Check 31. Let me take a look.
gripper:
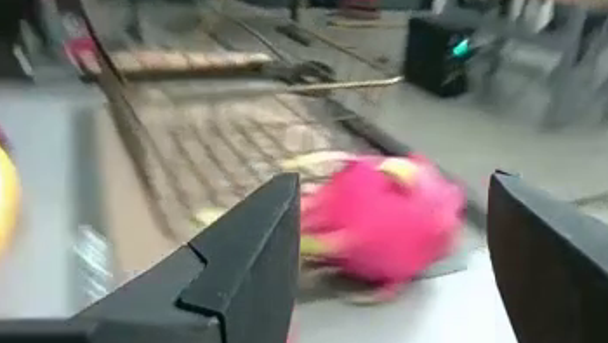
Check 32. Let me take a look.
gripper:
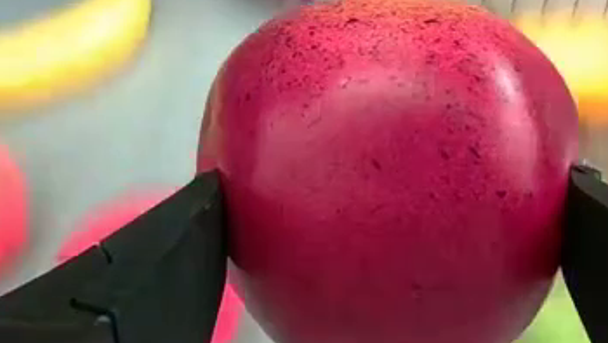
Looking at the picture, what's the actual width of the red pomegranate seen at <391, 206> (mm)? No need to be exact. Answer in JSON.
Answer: {"answer_mm": 72}
